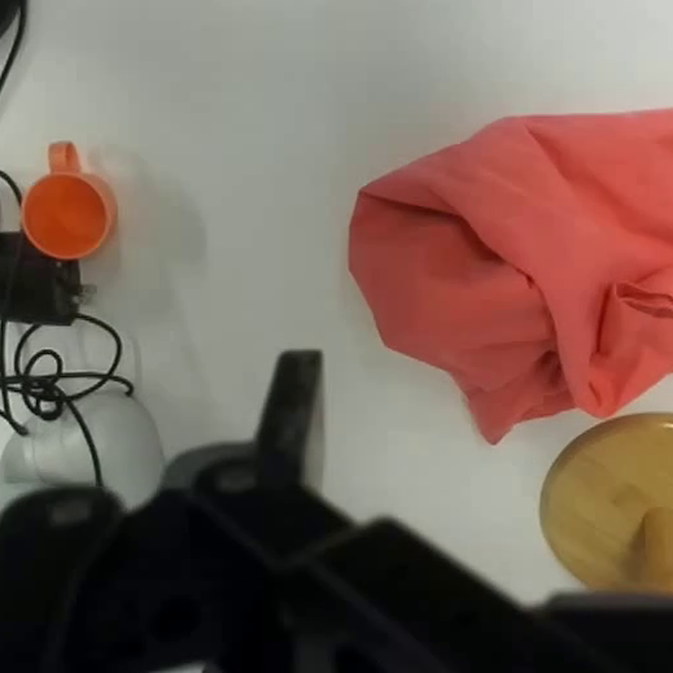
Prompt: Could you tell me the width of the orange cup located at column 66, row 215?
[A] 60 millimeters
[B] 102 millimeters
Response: [A]

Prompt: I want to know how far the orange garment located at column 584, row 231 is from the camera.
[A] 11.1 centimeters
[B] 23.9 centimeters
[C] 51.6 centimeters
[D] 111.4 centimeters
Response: [C]

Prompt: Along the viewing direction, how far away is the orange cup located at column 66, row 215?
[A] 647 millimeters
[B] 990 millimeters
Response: [A]

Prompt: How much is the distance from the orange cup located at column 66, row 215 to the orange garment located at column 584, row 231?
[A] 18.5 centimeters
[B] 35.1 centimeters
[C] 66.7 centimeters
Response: [B]

